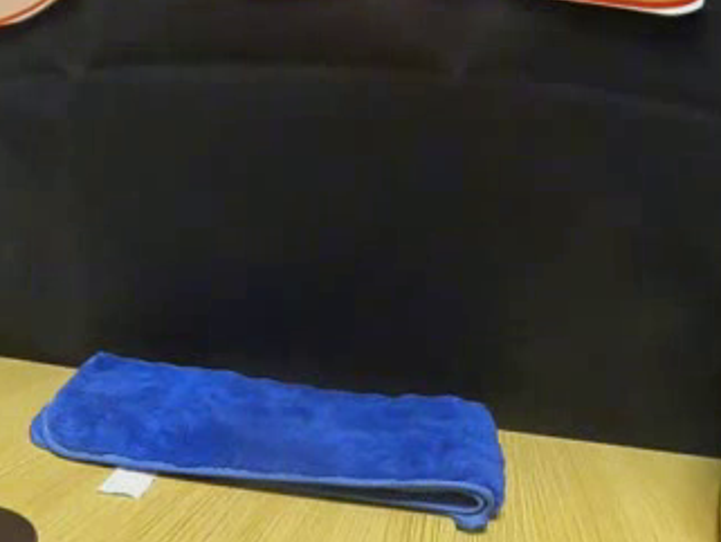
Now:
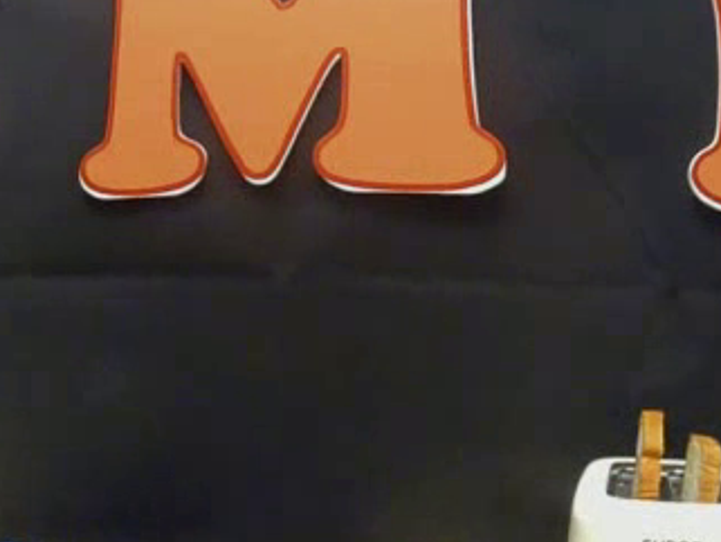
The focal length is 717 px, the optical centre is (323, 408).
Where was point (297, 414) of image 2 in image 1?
[458, 229]
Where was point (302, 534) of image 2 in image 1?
[435, 364]
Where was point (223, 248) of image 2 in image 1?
[388, 43]
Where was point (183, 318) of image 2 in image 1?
[339, 115]
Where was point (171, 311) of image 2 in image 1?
[327, 107]
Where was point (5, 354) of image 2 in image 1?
[127, 149]
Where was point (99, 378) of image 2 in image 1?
[235, 177]
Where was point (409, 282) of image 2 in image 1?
[596, 98]
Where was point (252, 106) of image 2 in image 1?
out of view
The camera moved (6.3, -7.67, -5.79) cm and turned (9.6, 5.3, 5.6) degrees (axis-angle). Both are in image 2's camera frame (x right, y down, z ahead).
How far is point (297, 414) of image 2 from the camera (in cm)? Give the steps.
In image 1: (458, 229)
Lens distortion: too large to triangulate
Estimated depth ≈ 60.1 cm
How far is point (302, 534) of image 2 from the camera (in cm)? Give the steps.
In image 1: (435, 364)
Lens distortion: too large to triangulate
Estimated depth ≈ 62.8 cm
